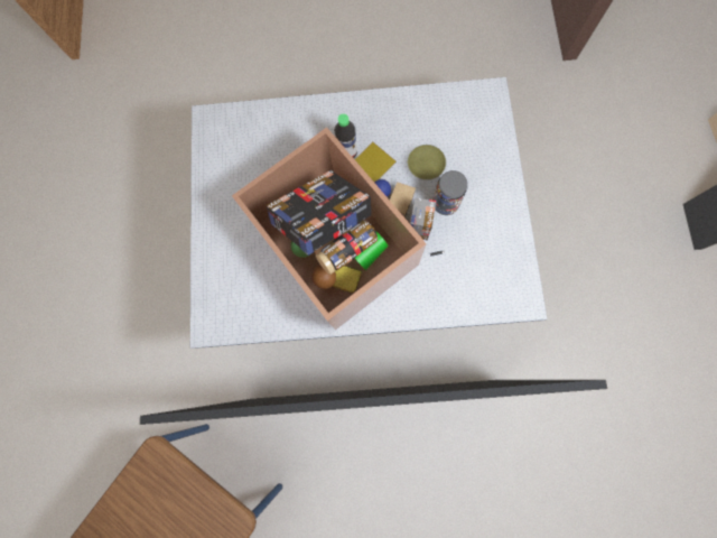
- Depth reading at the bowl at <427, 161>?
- around 1.42 m
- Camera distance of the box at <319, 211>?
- around 1.12 m
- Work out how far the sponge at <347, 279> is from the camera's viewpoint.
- around 1.31 m
